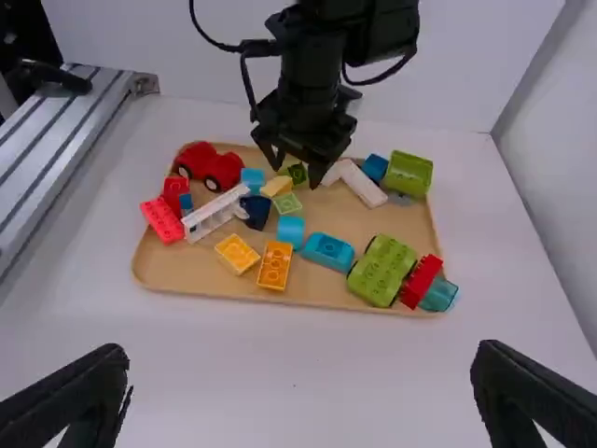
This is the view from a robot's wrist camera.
Operator: Work out how far left or right the yellow block seen at x=235, y=252 is from the claw.
(1) 7.8 cm right
(2) 7.8 cm left
Robot: 2
Operator: would 22 cm of forward travel leave the gripper short of the wooden tray seen at x=185, y=268
(1) Yes
(2) No
Robot: 1
Operator: What lateral offset separates the wooden tray seen at x=185, y=268 from the gripper's fingertips?
(1) 13.9 cm right
(2) 13.9 cm left
Robot: 2
Operator: What forward distance along the gripper's pointing direction separates the fingertips from the yellow block seen at x=235, y=252?
(1) 30.6 cm
(2) 212.1 cm
(3) 58.3 cm
(4) 111.2 cm
Robot: 1
